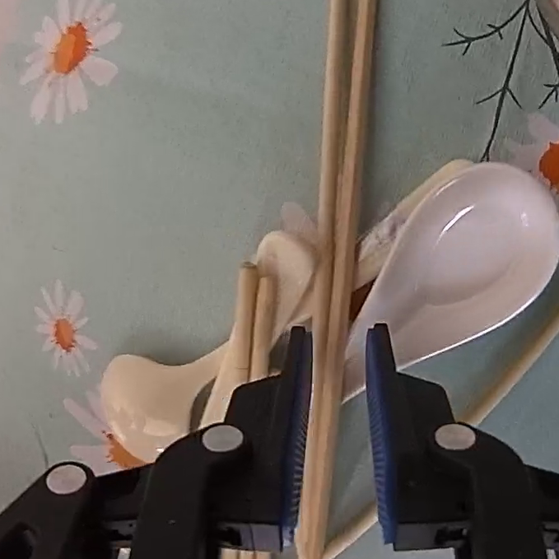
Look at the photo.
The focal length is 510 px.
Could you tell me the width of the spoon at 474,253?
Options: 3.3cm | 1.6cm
3.3cm
